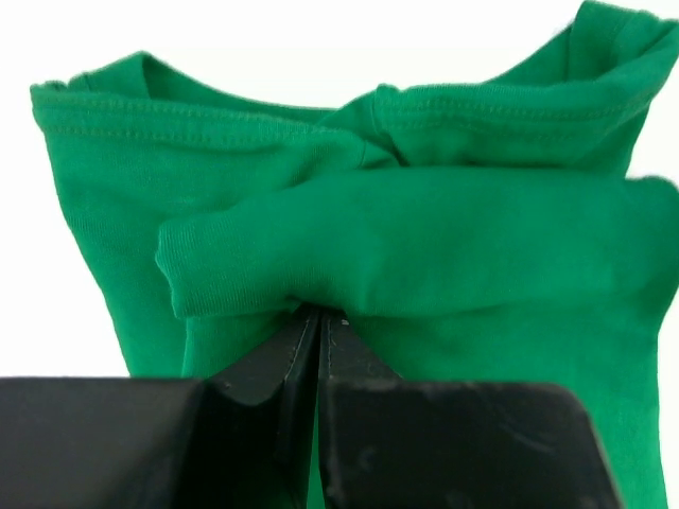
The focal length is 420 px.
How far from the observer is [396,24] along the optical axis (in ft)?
0.494

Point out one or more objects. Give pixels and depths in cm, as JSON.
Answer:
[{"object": "green t-shirt", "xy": [424, 233], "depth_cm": 13.0}]

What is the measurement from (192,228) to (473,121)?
93 millimetres

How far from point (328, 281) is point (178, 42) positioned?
0.327 ft

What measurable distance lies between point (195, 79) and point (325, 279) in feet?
0.284

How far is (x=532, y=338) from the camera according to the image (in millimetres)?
152

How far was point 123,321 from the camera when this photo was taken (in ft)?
0.466

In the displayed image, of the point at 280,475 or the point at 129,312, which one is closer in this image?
the point at 280,475

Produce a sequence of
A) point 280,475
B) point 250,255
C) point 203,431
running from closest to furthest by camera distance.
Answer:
point 203,431 → point 280,475 → point 250,255

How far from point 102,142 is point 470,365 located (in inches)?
5.72

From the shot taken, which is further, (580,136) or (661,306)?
(661,306)

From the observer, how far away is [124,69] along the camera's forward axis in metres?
0.137

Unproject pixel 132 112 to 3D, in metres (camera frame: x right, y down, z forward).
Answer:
(-0.062, -0.046, 0.126)

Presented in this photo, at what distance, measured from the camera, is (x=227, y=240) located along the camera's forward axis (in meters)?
0.124

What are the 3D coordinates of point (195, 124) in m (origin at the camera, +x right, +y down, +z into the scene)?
(-0.044, -0.043, 0.129)

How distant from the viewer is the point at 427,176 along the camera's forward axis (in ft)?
0.438

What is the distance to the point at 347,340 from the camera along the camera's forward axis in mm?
101

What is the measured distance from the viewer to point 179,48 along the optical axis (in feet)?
0.472
